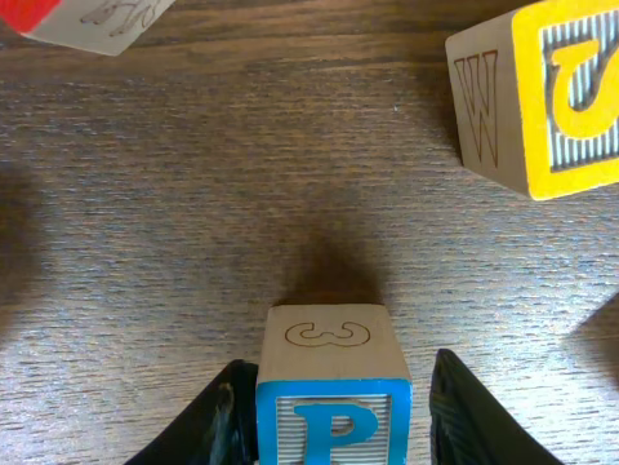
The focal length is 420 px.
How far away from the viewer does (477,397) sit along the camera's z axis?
2.72 inches

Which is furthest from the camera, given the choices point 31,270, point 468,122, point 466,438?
point 31,270

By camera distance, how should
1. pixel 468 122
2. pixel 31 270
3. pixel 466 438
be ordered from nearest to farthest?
pixel 466 438 < pixel 468 122 < pixel 31 270

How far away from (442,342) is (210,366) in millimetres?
67

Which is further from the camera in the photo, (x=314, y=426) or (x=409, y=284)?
(x=409, y=284)

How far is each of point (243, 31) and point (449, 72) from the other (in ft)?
0.161

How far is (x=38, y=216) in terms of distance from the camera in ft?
0.359

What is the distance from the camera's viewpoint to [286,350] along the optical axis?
8.9 cm

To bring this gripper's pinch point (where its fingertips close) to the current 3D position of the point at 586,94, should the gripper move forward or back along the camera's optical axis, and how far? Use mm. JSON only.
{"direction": "back", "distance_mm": 28}

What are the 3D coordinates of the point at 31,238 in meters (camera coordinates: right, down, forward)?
(-0.072, 0.002, 0.111)

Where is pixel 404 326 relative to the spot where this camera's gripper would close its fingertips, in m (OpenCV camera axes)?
(0.023, -0.007, 0.023)

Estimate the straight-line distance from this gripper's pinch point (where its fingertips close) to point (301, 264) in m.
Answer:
0.031

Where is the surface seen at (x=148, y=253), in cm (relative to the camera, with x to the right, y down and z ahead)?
(-4.2, 0.6, 11.2)

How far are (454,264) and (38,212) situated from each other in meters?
0.109

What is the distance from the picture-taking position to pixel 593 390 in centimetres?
12.4

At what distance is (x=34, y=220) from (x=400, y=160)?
0.095 metres

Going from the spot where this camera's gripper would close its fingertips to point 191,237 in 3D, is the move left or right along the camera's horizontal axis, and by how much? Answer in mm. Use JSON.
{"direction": "left", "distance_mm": 35}

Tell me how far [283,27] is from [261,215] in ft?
0.147

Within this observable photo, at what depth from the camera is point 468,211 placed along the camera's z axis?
10.8 centimetres

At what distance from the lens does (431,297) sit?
115 mm

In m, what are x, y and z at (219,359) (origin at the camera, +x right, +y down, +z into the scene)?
(-0.026, 0.036, 0.121)

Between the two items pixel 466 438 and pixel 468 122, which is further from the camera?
pixel 468 122

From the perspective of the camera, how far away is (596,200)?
0.107 meters

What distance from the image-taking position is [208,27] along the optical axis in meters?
0.096

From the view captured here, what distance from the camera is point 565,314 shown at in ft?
0.383

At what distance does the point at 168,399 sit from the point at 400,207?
0.287 ft

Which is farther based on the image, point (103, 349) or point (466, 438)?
point (103, 349)
